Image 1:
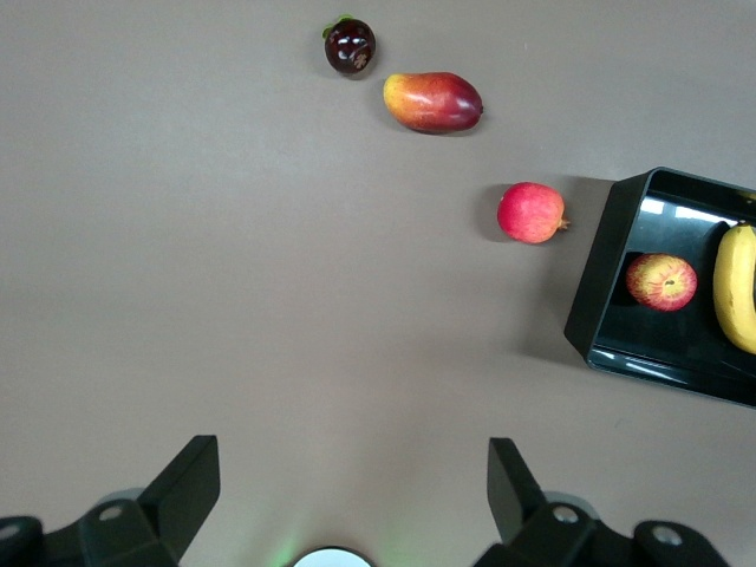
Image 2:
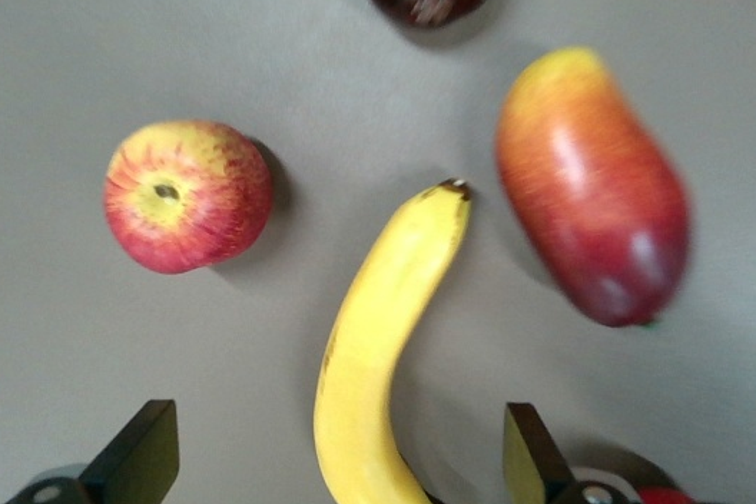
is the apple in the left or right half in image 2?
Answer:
left
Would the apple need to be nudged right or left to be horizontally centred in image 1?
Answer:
left
